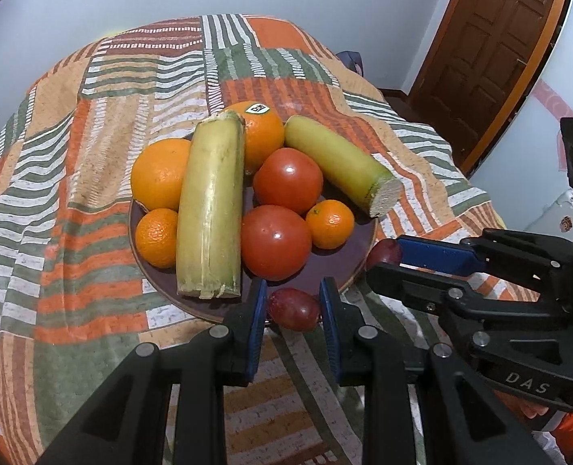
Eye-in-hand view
**Question:** The surface at [388, 301] — depth? Answer in a sentence.
**Answer:** It's about 156 mm away.

**Question:** From the camera, how far is the surface at [275, 413]? Tell me briefly.
**Answer:** Looks like 112 mm.

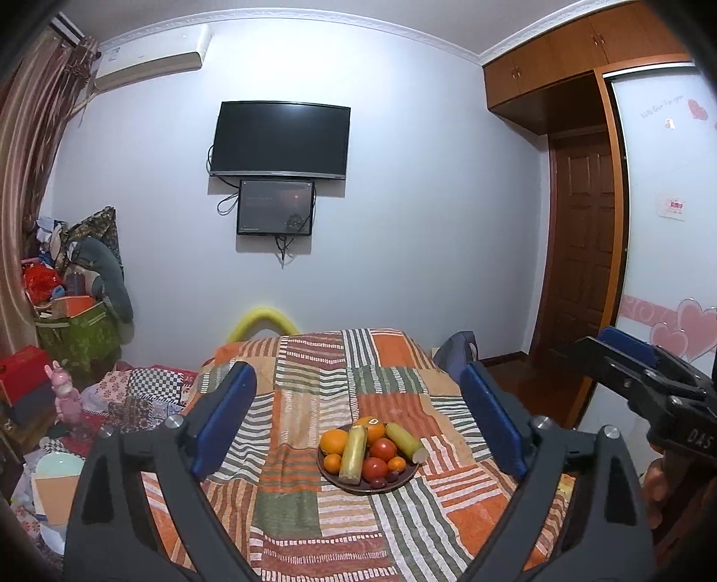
**Question:** The surface at [233, 498] — depth? Answer in a sentence.
**Answer:** It's about 299 mm away.

**Question:** From the camera, how far is the surface at [204, 161]? Tell me briefly.
**Answer:** Looks like 1195 mm.

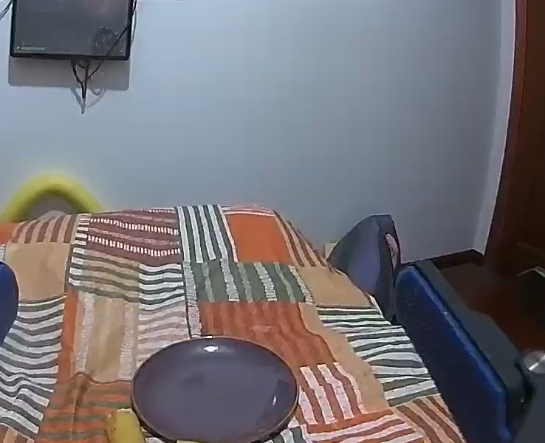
**Question:** The surface at [477, 222] — depth? Answer in a sentence.
**Answer:** It's about 2352 mm away.

**Question:** From the camera, how far is the surface at [95, 430]? Tell me briefly.
**Answer:** Looks like 432 mm.

